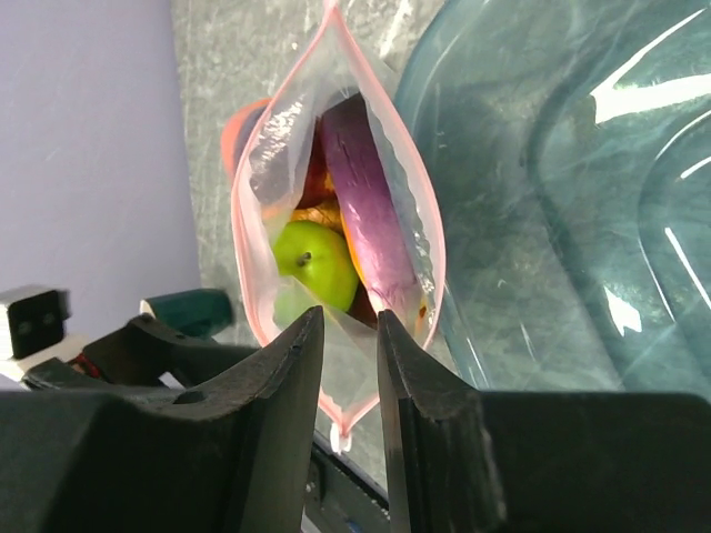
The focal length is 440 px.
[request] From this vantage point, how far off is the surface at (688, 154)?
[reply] 20.1 centimetres.
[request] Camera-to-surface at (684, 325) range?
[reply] 21.5 centimetres.
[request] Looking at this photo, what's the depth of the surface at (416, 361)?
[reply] 9.6 centimetres.
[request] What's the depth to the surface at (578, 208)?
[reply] 24.4 centimetres.
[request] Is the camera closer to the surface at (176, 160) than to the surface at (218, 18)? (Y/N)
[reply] N.
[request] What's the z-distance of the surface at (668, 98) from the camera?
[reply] 20.2 centimetres.
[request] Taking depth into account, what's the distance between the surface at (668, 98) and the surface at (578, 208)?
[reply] 6.6 centimetres.
